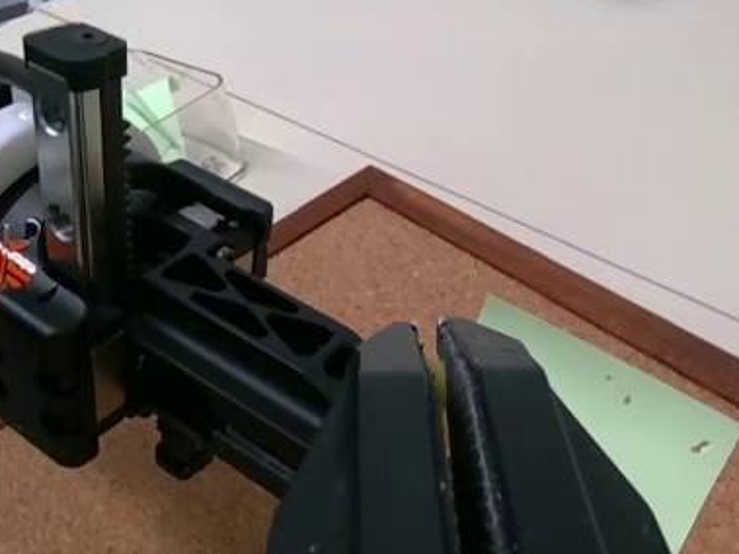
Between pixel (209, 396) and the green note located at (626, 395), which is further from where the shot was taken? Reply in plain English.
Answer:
The more distant is the green note located at (626, 395).
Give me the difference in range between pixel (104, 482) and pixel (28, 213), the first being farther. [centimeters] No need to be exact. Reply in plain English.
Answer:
Something like 12 centimetres.
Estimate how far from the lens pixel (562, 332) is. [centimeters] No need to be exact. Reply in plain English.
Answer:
29 centimetres.
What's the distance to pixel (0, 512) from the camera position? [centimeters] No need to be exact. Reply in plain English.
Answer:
The depth is 27 centimetres.
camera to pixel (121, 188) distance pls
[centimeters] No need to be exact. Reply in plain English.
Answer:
14 centimetres, roughly.
